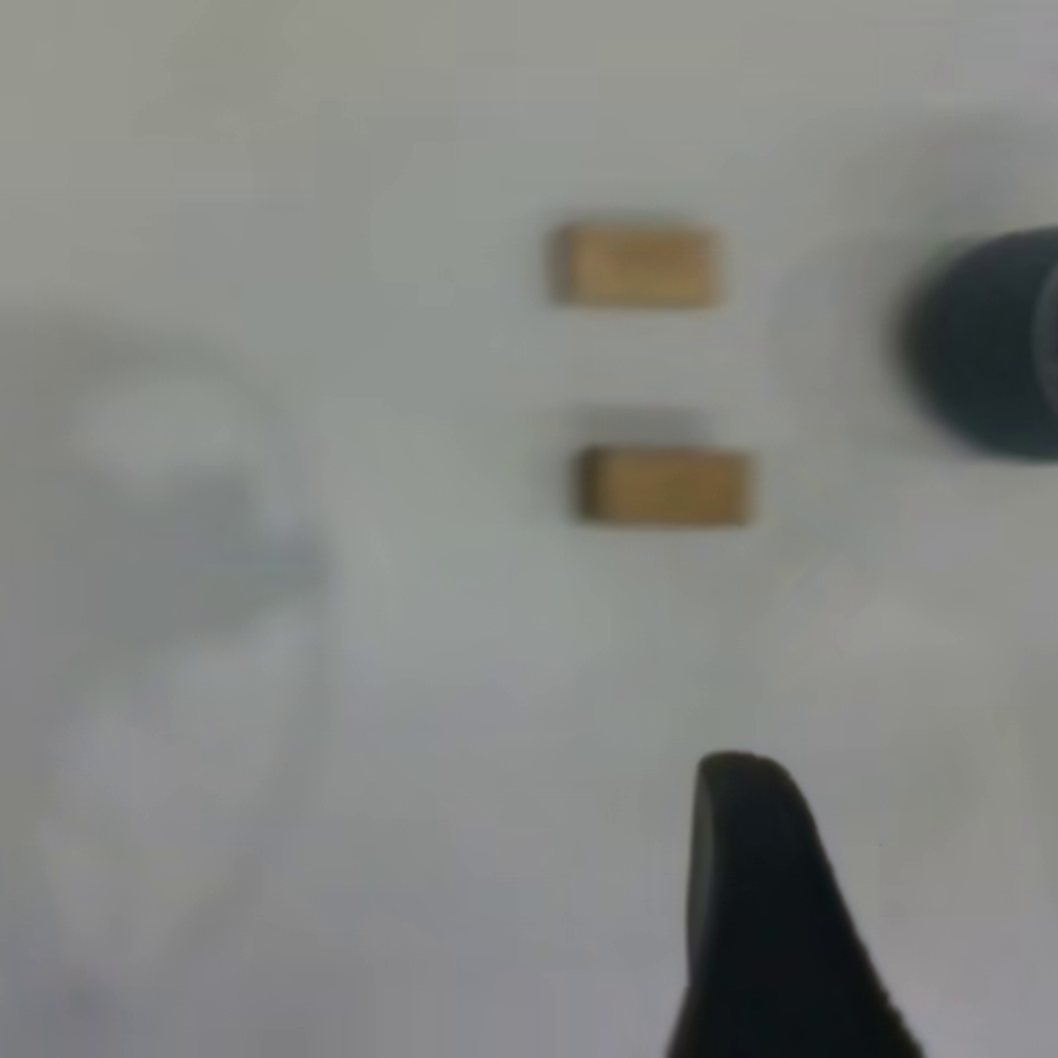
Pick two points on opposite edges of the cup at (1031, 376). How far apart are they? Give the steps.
True size ≈ 9.3 cm
Endpoints: (1031, 230), (1031, 459)
Apparent size = 459 - 230 = 229 px
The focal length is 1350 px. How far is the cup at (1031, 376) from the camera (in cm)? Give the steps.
Depth = focal length × true size / apparent size = 1350 × 9.3 / 229 = 54.8 cm
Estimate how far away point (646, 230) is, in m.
0.529
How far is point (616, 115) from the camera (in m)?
0.537
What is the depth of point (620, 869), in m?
0.545
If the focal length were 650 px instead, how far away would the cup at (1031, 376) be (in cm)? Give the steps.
Depth = focal length × true size / apparent size = 650 × 9.3 / 229 = 26.4 cm
